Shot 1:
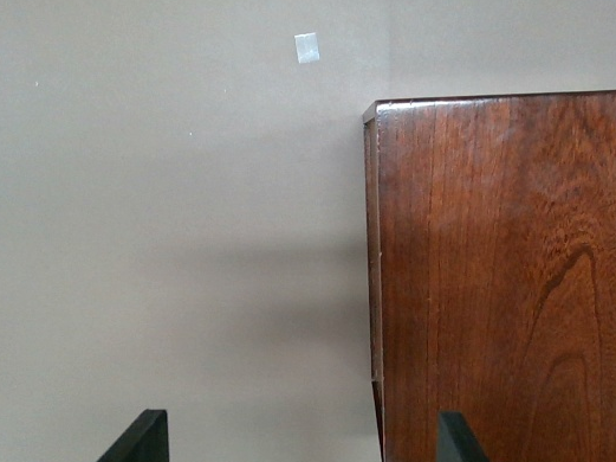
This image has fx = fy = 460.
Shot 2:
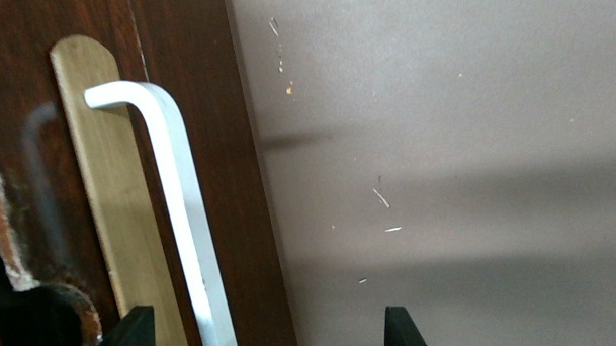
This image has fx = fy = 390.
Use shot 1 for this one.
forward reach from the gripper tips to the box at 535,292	196 mm.
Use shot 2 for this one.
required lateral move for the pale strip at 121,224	Left.
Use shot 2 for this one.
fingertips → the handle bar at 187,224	55 mm.
